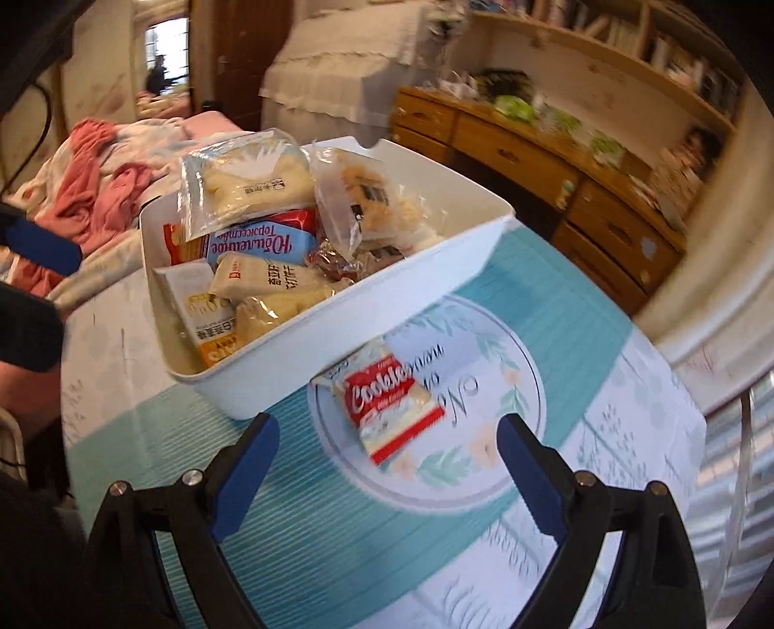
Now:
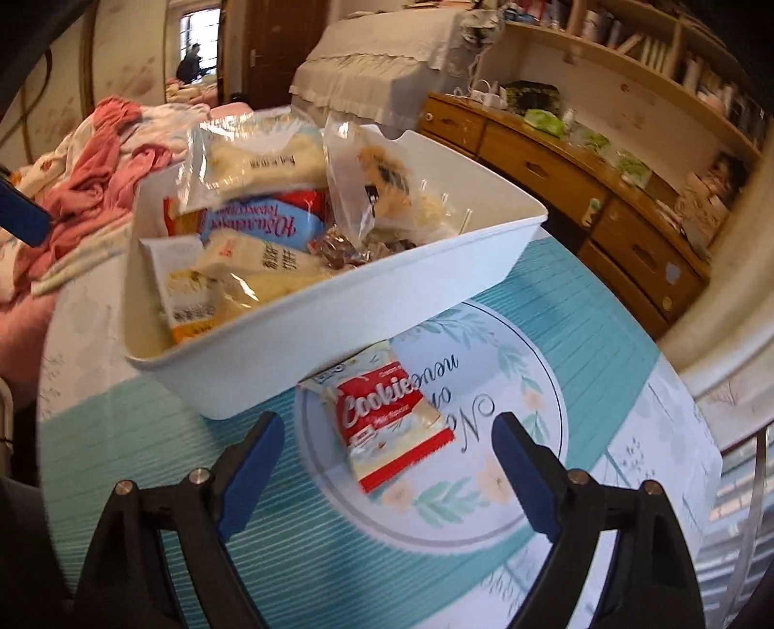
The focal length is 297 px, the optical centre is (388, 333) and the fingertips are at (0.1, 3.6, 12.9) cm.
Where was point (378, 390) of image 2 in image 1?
[378, 379]
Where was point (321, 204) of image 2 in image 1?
[311, 221]
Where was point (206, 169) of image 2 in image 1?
[203, 197]
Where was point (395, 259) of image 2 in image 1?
[383, 272]
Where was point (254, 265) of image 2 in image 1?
[261, 283]
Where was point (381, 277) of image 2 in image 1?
[373, 289]
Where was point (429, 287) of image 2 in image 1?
[414, 290]
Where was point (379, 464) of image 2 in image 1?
[385, 440]
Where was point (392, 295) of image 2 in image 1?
[382, 302]
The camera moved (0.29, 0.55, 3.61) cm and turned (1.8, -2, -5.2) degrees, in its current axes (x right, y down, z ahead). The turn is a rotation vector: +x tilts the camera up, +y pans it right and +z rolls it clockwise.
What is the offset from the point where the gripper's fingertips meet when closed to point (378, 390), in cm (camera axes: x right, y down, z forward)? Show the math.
Match in image 1: (378, 379)
Lens distortion: small
With the camera's turn undone = (378, 379) rotated by (-1.8, 2, 5.2) degrees = (384, 388)
Shift in x = 384 - 378 = 6 px, too small to triangulate
Estimated depth ~ 17.5 cm
Right of the camera = (x - centre x) * depth / focal length = (378 - 388) * 17.5 / 297 = -0.6 cm
Down from the camera = (y - centre y) * depth / focal length = (390 - 333) * 17.5 / 297 = 3.4 cm
Offset = (right, down, depth) - fingertips = (-0.6, 3.4, 17.5) - (0.1, 3.6, 12.9) = (-0.7, -0.2, 4.6) cm
Between the fingers? no
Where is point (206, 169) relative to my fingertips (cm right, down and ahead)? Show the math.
Match in image 1: (203, 197)
Lens distortion: too large to triangulate
Estimated depth ~ 18.8 cm
Right of the camera ~ -15.4 cm
Down from the camera ~ -13.9 cm
Offset = (right, down, depth) - fingertips = (-15.4, -13.9, 18.8) - (0.1, 3.6, 12.9) = (-15.5, -17.5, 5.9) cm
Between the fingers? no
